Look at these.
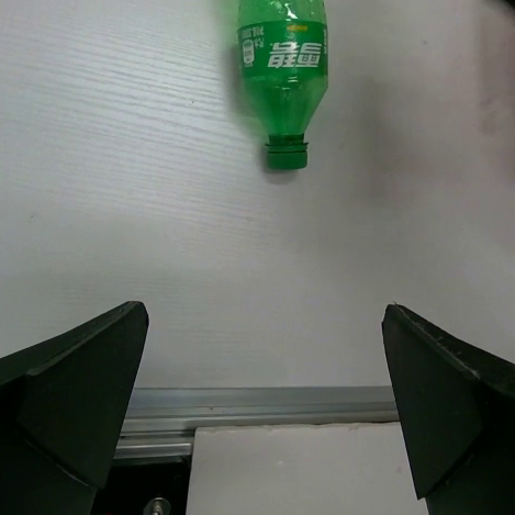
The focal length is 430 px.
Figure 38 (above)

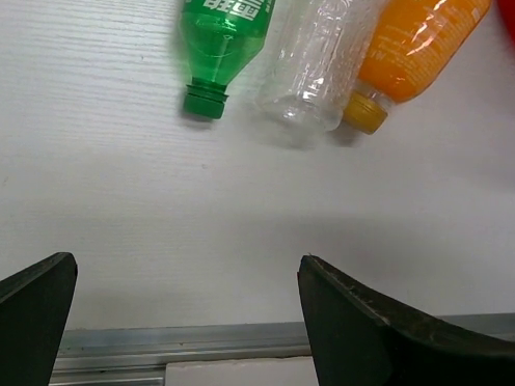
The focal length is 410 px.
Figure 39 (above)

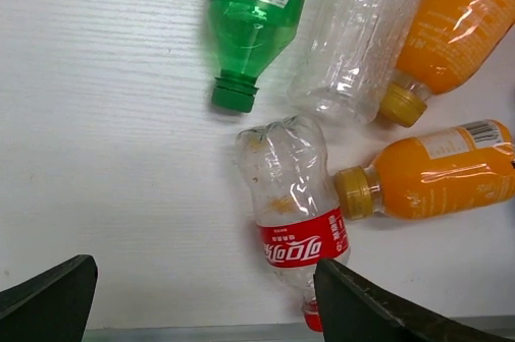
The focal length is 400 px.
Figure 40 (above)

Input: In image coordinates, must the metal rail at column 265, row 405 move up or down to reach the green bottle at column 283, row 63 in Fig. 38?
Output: Up
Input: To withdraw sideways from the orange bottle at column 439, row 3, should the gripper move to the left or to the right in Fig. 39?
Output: Left
